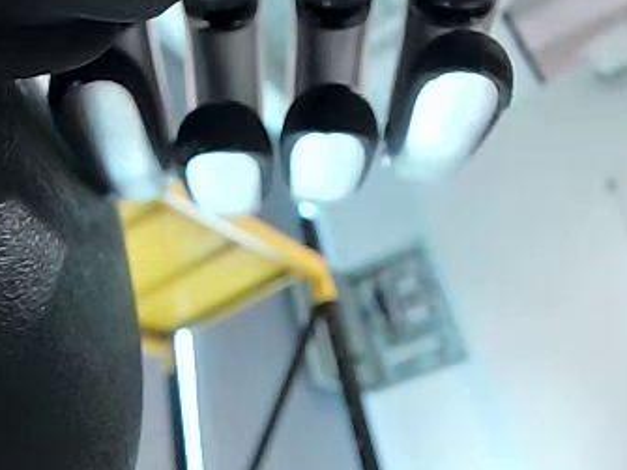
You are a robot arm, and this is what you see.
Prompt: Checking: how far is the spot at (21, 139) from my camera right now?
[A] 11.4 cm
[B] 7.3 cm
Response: [B]

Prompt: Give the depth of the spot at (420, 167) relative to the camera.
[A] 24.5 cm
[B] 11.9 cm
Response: [B]

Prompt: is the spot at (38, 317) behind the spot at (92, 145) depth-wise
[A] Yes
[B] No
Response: [B]

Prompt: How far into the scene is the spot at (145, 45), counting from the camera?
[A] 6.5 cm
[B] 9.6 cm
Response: [B]

